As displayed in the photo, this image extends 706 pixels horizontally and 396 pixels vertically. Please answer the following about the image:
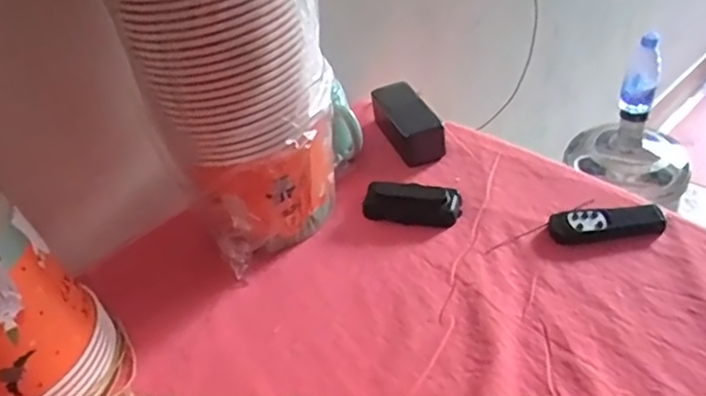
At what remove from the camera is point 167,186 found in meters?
0.71

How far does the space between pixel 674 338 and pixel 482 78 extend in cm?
70.8

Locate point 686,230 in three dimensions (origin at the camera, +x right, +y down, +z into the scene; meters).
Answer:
(0.341, 0.034, 0.597)

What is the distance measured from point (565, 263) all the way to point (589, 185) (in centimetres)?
12.6

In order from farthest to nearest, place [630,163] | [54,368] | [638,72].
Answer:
[630,163], [638,72], [54,368]

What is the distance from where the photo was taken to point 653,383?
0.48 meters

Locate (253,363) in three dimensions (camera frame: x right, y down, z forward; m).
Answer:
(-0.091, 0.151, 0.551)

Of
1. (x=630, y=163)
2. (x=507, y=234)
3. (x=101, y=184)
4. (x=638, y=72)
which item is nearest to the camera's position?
(x=507, y=234)

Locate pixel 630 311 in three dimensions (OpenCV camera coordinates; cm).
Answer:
(25.2, 10.4, 53.3)

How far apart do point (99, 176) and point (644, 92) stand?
1052 millimetres

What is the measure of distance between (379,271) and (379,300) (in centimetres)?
3.7

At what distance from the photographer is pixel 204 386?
542mm

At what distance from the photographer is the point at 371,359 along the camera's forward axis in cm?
52.9

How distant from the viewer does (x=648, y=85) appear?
1192 mm

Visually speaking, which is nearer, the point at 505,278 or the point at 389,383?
the point at 389,383

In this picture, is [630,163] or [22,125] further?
[630,163]

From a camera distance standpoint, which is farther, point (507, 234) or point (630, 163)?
point (630, 163)

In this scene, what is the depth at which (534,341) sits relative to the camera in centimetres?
52.3

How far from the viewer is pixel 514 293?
0.56 meters

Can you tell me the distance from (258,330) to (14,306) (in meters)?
0.20

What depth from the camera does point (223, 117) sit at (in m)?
0.54

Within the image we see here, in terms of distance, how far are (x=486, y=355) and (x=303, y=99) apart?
281 millimetres

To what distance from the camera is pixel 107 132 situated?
0.70 metres
